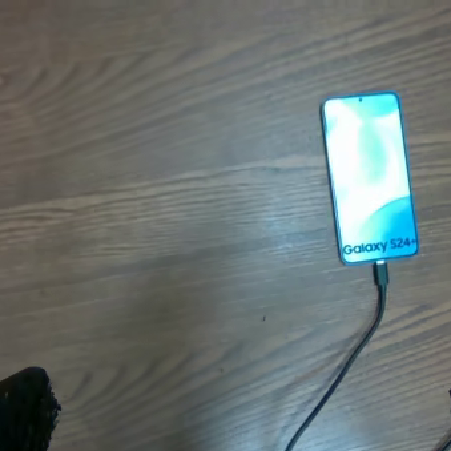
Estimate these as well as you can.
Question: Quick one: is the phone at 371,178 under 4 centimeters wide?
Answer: No

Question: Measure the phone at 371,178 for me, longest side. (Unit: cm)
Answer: 15.8

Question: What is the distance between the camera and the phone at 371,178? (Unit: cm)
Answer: 40.9

